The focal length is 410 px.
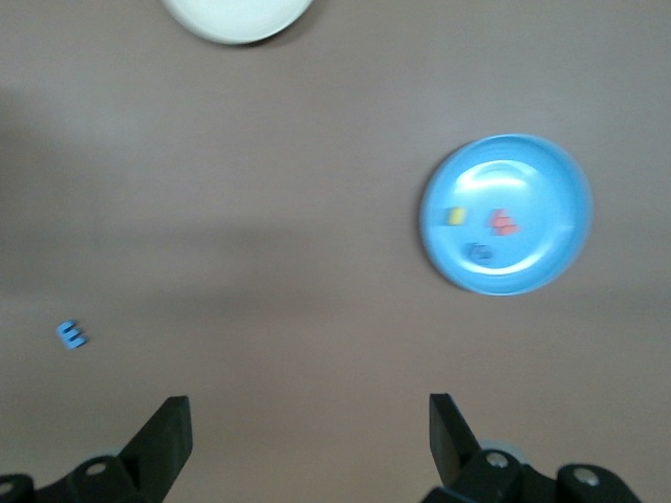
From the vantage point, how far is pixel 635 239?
515mm

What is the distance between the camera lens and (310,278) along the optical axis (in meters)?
0.54

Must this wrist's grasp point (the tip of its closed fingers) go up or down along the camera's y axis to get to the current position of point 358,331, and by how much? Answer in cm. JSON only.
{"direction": "down", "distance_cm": 4.7}

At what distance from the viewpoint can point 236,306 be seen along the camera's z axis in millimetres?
552

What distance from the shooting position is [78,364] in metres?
0.58

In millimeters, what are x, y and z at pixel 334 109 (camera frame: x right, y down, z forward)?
(-3, -179, 503)

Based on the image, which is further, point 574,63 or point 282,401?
point 282,401

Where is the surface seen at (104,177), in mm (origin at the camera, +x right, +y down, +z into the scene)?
(-306, -99, 529)

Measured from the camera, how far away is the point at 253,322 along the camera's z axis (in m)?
0.55

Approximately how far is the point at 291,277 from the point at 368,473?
12.20 inches

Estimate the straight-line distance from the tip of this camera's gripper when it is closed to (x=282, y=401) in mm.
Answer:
441

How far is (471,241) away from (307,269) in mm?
214

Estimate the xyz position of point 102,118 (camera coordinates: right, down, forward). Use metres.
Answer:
(-0.302, -0.173, 0.516)

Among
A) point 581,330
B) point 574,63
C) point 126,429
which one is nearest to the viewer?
point 574,63

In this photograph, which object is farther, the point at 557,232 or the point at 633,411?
the point at 633,411

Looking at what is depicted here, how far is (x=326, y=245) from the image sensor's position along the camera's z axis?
0.53m

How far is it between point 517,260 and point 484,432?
0.819 feet

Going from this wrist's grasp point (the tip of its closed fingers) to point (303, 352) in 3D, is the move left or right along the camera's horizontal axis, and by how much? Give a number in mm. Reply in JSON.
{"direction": "left", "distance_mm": 36}

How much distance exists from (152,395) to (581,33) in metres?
0.73

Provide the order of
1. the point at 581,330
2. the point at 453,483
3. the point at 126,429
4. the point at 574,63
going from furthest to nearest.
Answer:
the point at 126,429 > the point at 581,330 > the point at 574,63 > the point at 453,483

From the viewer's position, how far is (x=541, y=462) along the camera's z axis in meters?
0.57

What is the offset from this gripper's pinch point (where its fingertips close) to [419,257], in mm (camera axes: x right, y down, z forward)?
(118, -55, 366)

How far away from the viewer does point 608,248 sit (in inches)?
20.41

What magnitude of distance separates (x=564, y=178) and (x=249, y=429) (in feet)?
1.77

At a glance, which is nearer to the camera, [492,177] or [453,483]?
[453,483]

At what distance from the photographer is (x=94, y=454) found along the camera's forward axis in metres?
0.60

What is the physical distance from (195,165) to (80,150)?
15.4cm
